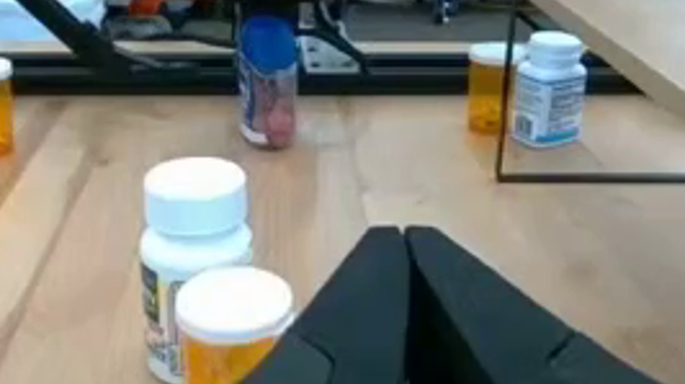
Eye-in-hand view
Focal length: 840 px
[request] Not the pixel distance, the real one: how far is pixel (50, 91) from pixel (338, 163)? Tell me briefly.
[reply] Looks like 293 millimetres.
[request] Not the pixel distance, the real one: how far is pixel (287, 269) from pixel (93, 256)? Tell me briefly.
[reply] Looks like 111 millimetres.
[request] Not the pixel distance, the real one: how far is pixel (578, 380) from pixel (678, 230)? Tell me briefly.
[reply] Looks like 498 millimetres.
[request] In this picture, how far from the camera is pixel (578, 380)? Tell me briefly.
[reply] Roughly 67 millimetres from the viewpoint.
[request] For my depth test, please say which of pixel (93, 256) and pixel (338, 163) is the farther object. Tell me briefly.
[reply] Pixel (338, 163), I'd say.
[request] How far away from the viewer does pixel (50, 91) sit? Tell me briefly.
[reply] 731 millimetres from the camera.
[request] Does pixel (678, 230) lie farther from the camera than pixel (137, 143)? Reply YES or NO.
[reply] NO
